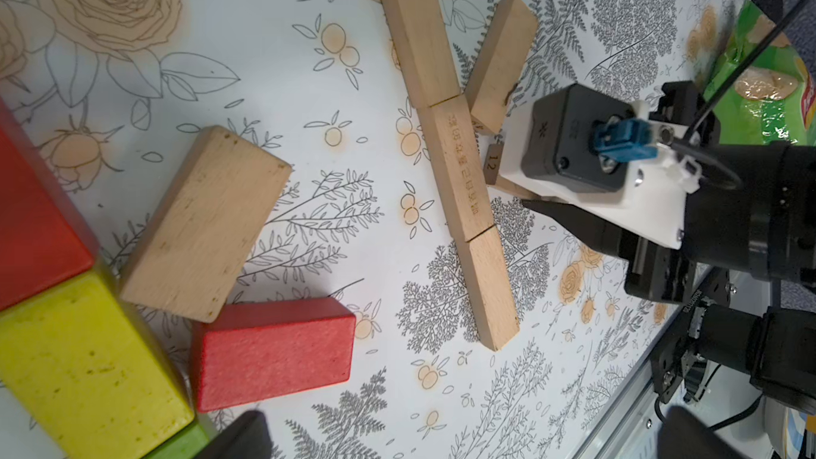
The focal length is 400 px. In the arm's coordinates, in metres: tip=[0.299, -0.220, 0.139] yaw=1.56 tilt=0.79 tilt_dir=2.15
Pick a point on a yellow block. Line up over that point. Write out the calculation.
Yellow block: pixel (69, 347)
Going straight down, the gripper lands at: (315, 319)
Gap right in the image ≈ -0.073 m
Gap up in the image ≈ 0.009 m, ignoring height (the point only appears below the landing spot because of the viewpoint)
Image right, in the arm's axes = (cos(yaw), sin(yaw)) = (cos(1.56), sin(1.56)) = (0.011, 1.000)
Image up, in the arm's axes = (-sin(yaw), cos(yaw)) = (-1.000, 0.011)
Move = gap right × image right + gap up × image up = -0.073 × (0.011, 1.000) + 0.009 × (-1.000, 0.011) = (-0.010, -0.073) m
Target = tip + move = (0.299, -0.220) + (-0.010, -0.073) = (0.289, -0.293) m
Length of the move = √((-0.010)² + (-0.073)²) = 0.074 m
Already lined up (within 0.02 m)? 0.074 ≥ 0.02, so no
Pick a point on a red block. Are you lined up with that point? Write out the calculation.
Red block: pixel (271, 349)
Going straight down, the gripper lands at: (315, 319)
Gap right in the image ≈ -0.017 m
Gap up in the image ≈ -0.007 m
Image right, in the arm's axes = (cos(yaw), sin(yaw)) = (cos(1.56), sin(1.56)) = (0.011, 1.000)
Image up, in the arm's axes = (-sin(yaw), cos(yaw)) = (-1.000, 0.011)
Move = gap right × image right + gap up × image up = -0.017 × (0.011, 1.000) + (-0.007) × (-1.000, 0.011) = (0.007, -0.017) m
Target = tip + move = (0.299, -0.220) + (0.007, -0.017) = (0.306, -0.237) m
Length of the move = √(0.007² + (-0.017)²) = 0.018 m
Lined up (within 0.02 m)? 0.018 < 0.02, so yes
